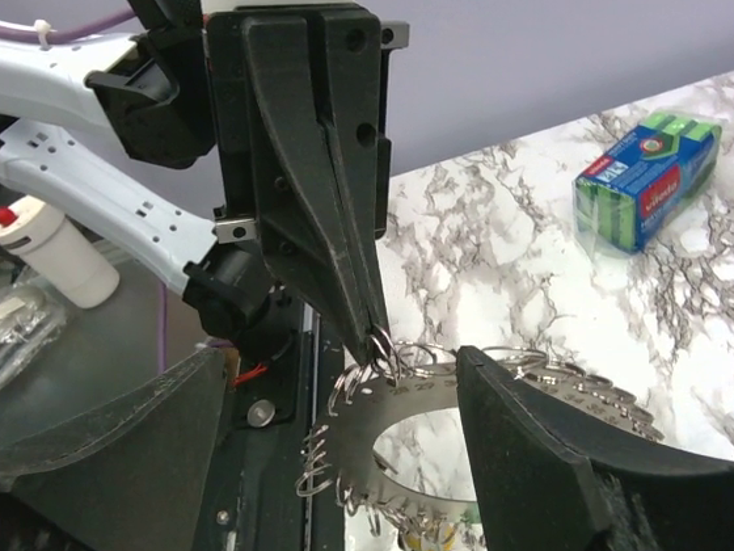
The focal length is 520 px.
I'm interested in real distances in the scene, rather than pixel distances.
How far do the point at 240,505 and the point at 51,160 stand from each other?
1.124 ft

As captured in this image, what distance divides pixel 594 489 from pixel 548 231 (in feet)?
1.725

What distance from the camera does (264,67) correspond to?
0.575 ft

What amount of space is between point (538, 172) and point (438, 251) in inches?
6.33

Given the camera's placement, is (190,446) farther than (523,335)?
No

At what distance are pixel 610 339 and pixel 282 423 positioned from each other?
1.017 feet

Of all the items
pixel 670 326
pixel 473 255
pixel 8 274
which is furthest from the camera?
pixel 8 274

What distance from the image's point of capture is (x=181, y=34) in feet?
0.836

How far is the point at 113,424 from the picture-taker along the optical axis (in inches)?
3.43

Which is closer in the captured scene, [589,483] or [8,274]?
[589,483]

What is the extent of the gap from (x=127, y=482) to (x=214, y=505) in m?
0.428

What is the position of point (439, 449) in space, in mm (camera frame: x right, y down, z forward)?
(61, 146, 428)

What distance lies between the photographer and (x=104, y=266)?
0.752m

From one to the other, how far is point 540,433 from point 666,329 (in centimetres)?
41.5

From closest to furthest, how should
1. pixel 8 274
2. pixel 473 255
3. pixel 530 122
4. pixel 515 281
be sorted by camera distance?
pixel 515 281
pixel 473 255
pixel 530 122
pixel 8 274

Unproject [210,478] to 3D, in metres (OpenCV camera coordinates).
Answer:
(-0.149, 0.193, 0.480)

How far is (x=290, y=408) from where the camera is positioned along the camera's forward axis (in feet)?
1.642

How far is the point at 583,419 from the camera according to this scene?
0.091m

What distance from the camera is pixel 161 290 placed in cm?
70.2

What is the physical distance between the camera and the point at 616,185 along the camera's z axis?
1.513 ft

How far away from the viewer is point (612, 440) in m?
0.080

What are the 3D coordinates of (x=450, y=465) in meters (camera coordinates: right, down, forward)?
(0.068, 0.155, 0.416)

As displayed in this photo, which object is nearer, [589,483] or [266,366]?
[589,483]
